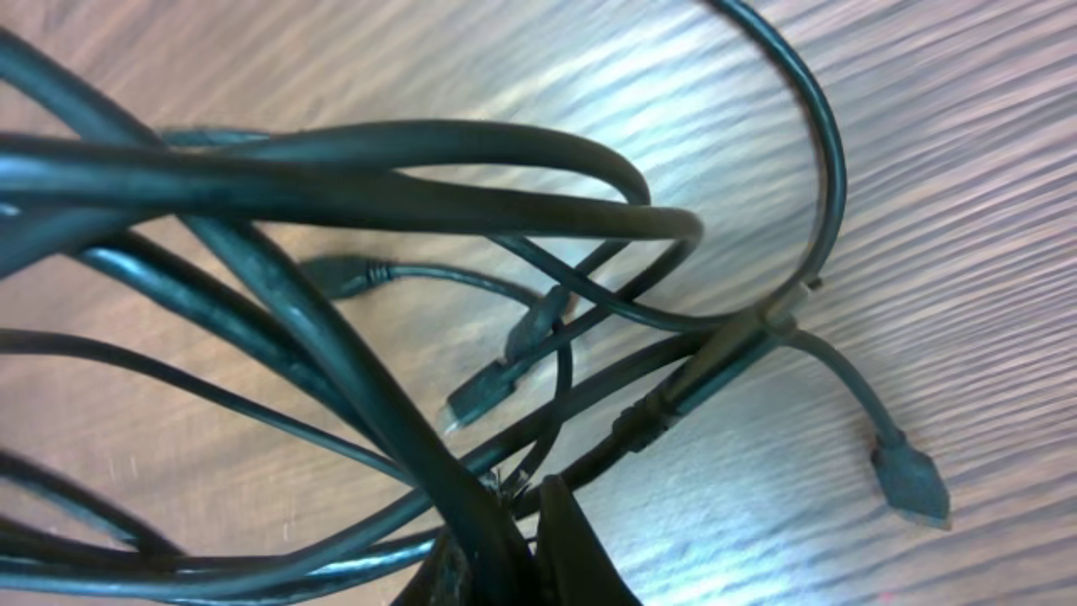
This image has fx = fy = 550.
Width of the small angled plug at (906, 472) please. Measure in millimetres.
16 millimeters
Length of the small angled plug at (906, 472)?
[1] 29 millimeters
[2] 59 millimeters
1
